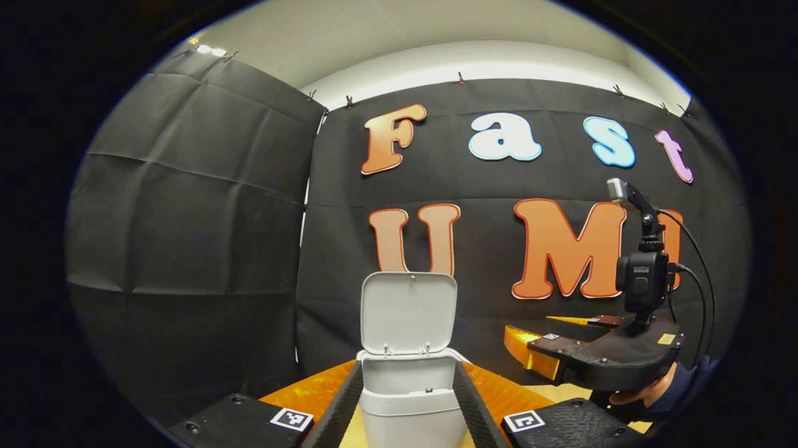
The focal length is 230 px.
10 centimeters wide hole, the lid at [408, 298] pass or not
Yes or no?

no

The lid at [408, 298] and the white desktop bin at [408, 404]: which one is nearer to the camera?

the white desktop bin

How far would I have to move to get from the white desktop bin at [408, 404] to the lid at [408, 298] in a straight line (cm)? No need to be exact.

~25 centimeters

